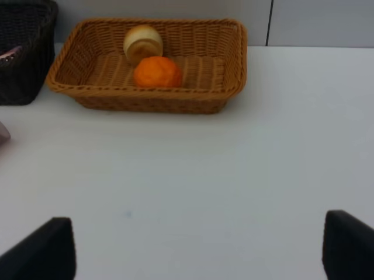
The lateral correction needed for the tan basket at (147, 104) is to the left.
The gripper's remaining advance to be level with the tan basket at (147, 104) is 0.42 m.
